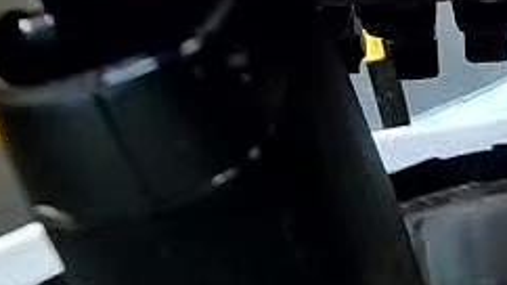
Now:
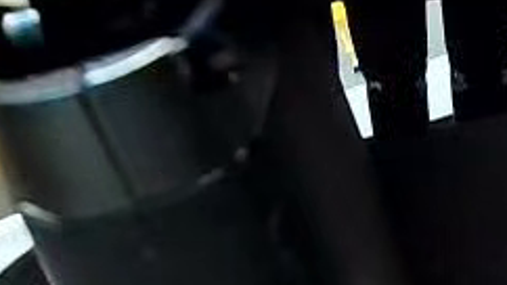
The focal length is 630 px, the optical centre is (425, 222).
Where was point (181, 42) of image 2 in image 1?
on the gripper
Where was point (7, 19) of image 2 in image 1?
on the gripper
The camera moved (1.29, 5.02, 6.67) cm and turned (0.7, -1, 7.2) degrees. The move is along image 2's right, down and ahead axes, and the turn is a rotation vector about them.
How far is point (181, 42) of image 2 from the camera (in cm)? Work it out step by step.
Match in image 1: it moves with the camera, so can't triangulate
Estimated depth ≈ 5.3 cm
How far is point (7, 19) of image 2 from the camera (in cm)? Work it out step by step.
Match in image 1: it moves with the camera, so can't triangulate
Estimated depth ≈ 5.9 cm
